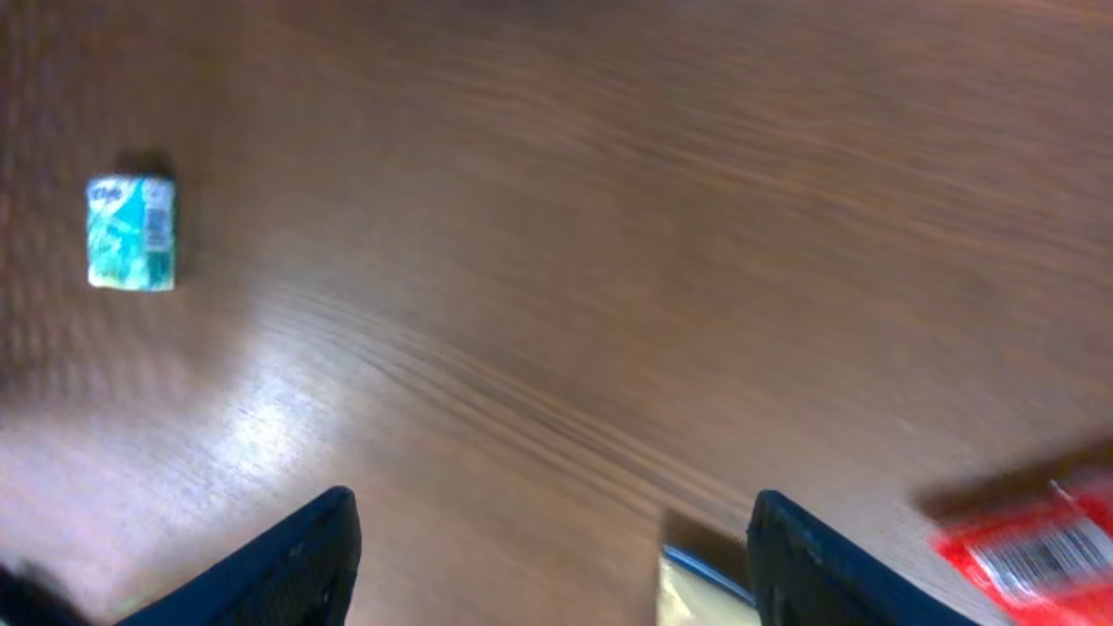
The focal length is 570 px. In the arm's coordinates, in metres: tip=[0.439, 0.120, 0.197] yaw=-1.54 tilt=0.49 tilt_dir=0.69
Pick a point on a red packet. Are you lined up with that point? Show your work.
Red packet: pixel (1030, 553)
Where the gripper would land: (679, 361)
Offset right in the picture: about 0.141 m
Offset up in the picture: about -0.066 m
Picture right, in the arm's axes = (cos(yaw), sin(yaw)) = (cos(-1.54), sin(-1.54)) = (0.031, -1.000)
Picture up, in the arm's axes = (-sin(yaw), cos(yaw)) = (1.000, 0.031)
Move = offset right * picture right + offset up * picture up = 0.141 * (0.031, -1.000) + (-0.066) * (1.000, 0.031) = (-0.062, -0.143) m
New position = tip + move = (0.439, 0.120) + (-0.062, -0.143) = (0.377, -0.023) m
Length of the move = sqrt((-0.062)^2 + (-0.143)^2) = 0.156 m
Lined up (within 0.02 m)? 0.156 >= 0.02, so no
